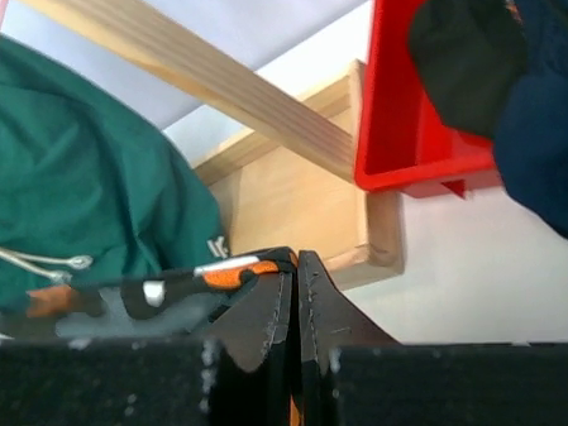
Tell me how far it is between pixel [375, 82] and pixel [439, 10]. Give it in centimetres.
9.4

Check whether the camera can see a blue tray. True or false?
False

